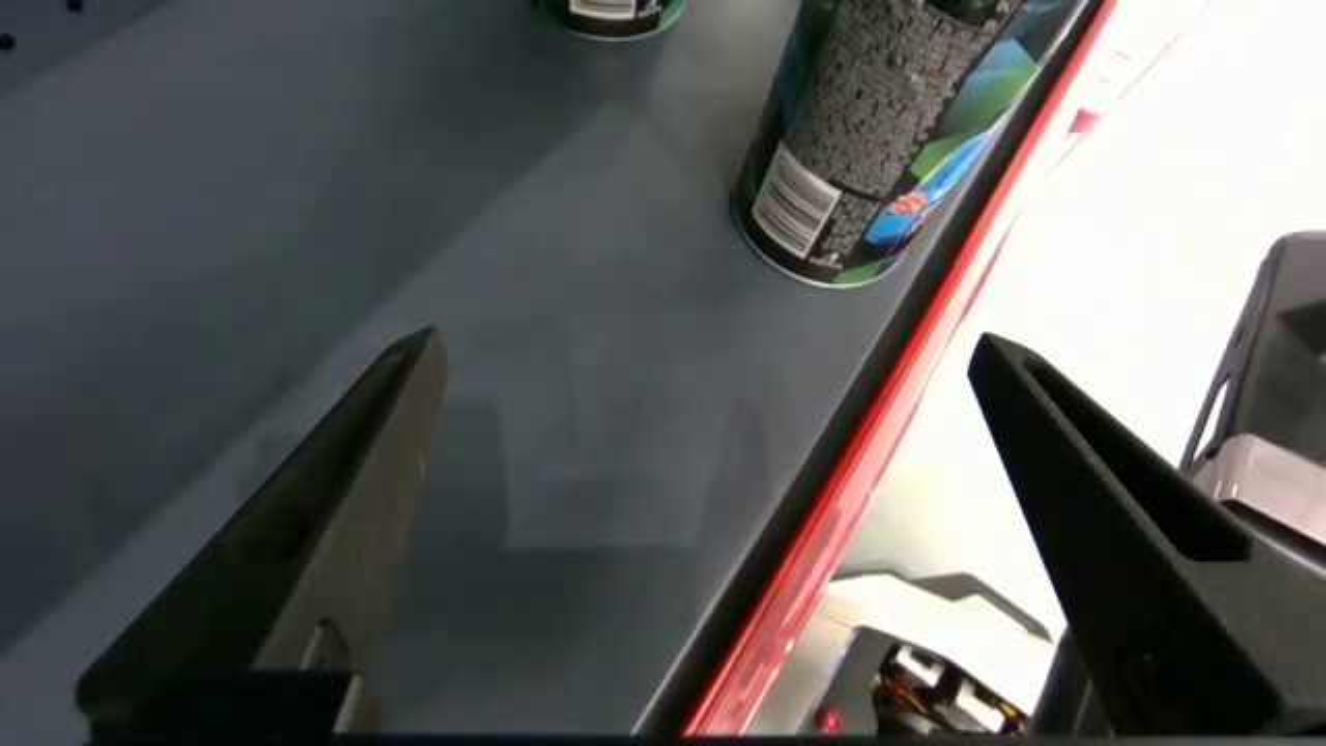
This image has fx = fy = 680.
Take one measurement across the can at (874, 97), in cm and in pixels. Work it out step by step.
Real size ~ 6.3 cm
Opposite edges: (788, 39), (973, 164)
Size in pixels = sqrt((973 - 788)**2 + (164 - 39)**2) = 223 px
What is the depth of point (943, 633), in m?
0.935
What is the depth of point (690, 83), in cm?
27.0
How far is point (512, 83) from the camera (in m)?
0.259
